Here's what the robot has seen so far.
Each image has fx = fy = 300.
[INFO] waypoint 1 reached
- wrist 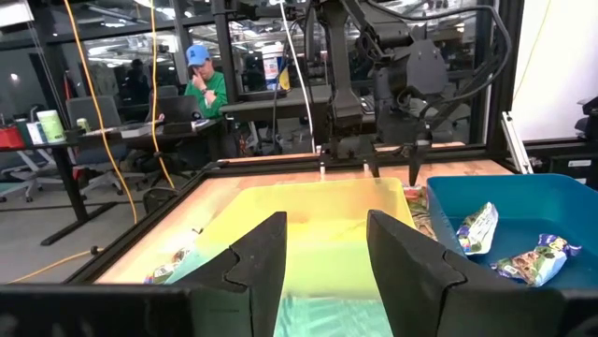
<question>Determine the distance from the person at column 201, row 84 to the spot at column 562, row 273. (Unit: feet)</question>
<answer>7.4 feet.</answer>
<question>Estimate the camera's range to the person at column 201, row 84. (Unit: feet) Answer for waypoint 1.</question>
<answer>7.2 feet.</answer>
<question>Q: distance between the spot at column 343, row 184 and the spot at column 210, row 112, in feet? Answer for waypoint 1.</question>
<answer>6.3 feet.</answer>
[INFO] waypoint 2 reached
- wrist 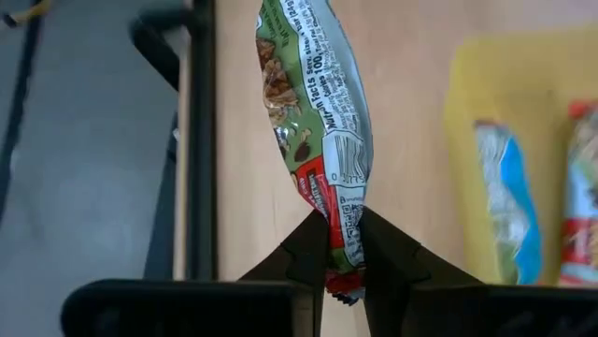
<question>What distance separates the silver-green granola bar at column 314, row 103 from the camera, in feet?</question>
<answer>0.3 feet.</answer>
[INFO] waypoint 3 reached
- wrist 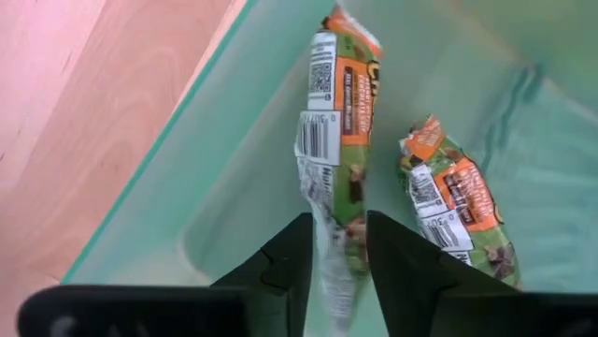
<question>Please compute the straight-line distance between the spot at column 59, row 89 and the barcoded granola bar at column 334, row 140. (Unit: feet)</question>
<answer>0.4 feet.</answer>
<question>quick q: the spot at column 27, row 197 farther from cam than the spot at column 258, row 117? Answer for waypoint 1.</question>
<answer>Yep.</answer>
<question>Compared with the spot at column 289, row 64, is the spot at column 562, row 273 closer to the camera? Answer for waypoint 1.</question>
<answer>Yep.</answer>
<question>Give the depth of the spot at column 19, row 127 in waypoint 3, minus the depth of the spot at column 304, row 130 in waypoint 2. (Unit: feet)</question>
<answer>0.1 feet.</answer>
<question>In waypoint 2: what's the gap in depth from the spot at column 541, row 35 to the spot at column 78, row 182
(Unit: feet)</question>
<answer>2.5 feet.</answer>
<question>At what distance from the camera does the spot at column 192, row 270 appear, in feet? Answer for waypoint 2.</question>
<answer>0.7 feet.</answer>
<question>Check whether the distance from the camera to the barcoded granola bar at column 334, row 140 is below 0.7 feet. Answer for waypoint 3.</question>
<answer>Yep.</answer>
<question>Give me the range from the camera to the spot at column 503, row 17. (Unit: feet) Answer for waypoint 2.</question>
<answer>0.9 feet.</answer>
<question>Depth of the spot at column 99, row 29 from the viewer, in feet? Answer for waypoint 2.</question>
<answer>4.1 feet.</answer>
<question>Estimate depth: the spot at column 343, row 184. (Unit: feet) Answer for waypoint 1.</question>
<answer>1.6 feet.</answer>
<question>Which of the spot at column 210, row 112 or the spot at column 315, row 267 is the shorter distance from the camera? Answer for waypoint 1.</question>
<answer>The spot at column 315, row 267.</answer>
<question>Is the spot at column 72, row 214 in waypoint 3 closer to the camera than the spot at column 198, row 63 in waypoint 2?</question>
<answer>Yep.</answer>
